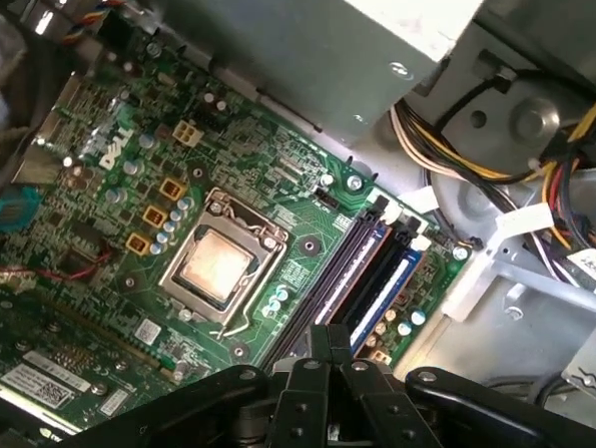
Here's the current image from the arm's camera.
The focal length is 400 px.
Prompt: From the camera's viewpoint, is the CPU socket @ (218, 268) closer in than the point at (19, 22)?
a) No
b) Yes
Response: a)

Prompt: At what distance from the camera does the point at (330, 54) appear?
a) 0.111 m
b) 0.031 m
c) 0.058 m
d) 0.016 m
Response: a)

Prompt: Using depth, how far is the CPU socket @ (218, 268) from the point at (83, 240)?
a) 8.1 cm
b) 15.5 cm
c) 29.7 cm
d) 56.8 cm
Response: a)

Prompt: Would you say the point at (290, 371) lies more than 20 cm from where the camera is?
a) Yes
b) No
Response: b)

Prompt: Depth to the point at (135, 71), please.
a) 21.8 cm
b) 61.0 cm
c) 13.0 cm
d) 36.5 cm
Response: a)

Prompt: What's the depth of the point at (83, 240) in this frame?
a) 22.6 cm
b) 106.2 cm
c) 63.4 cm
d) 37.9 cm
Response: a)

